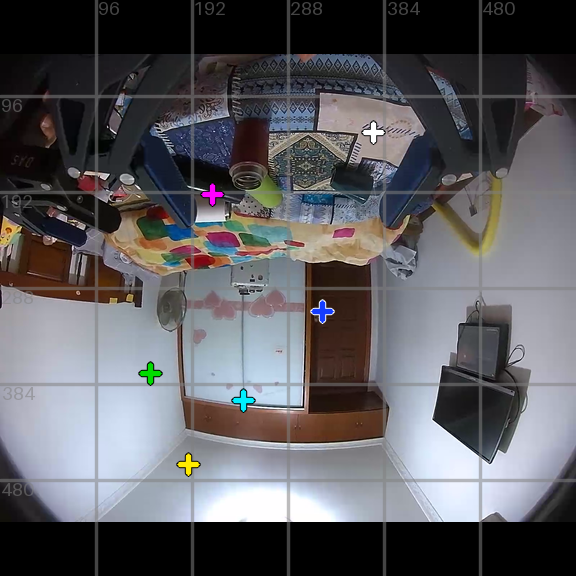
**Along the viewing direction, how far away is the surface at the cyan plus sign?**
91.6 inches, roughly.

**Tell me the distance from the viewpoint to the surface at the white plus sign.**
Estimated at 12.1 inches.

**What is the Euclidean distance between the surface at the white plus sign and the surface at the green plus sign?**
About 93.6 inches.

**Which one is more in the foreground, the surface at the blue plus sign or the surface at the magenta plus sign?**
The surface at the magenta plus sign is closest.

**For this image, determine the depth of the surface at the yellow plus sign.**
I'd estimate 62.5 inches.

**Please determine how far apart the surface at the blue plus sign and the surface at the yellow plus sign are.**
Approximately 100.6 inches.

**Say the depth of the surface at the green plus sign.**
69.8 inches from the camera.

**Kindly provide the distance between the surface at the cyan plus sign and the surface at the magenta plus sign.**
Straight line: 96.0 inches.

